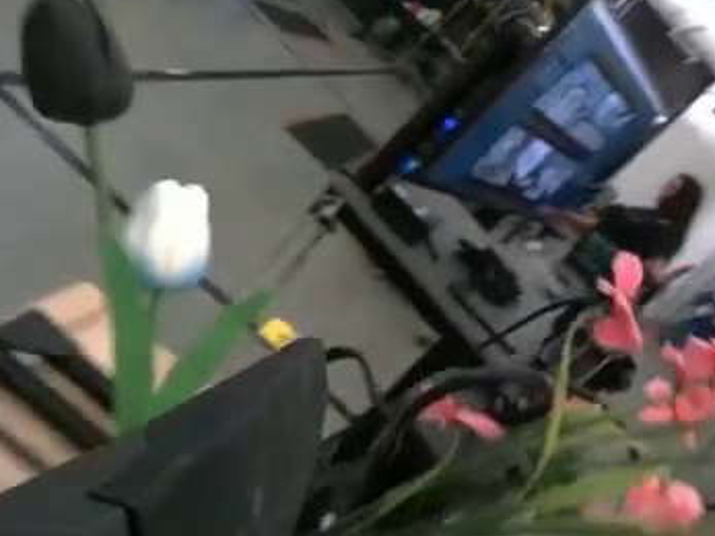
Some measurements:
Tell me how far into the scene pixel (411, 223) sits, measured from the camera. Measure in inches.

46.5 inches.

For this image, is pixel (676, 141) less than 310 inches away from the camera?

Yes.

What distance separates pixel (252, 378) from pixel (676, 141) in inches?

178.3 inches.

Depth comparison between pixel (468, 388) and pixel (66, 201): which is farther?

Pixel (66, 201).

